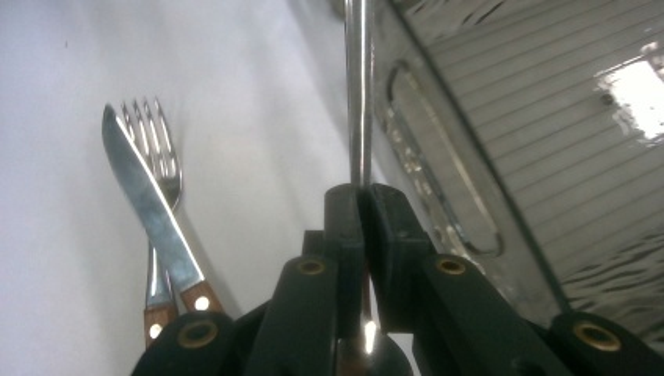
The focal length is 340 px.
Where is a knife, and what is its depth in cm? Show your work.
Location: (132, 171)
Edges: (141, 221), (168, 206)
Size in pixels = sqrt((168 - 141)^2 + (221 - 206)^2) = 31 px
Physical size: about 1.5 cm
Distance = focal length * physical size / size in pixels = 340 * 1.5 / 31 = 16.5 cm
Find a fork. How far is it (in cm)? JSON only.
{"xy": [147, 132], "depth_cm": 18.9}
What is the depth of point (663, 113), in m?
0.196
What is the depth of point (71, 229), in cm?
17.6
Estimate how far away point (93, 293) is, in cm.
16.9
